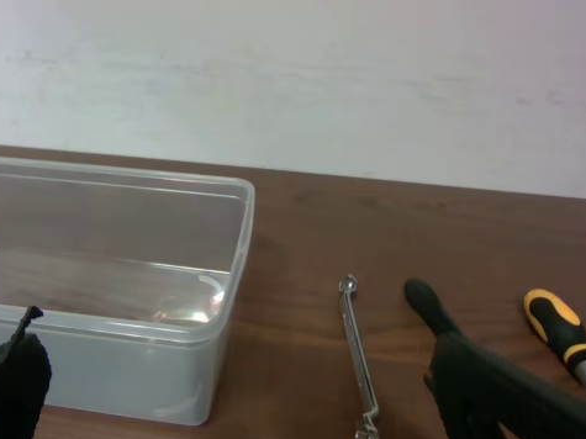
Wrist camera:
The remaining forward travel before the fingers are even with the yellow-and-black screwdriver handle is 18.6 cm.
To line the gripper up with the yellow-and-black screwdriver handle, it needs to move 25.6 cm right.
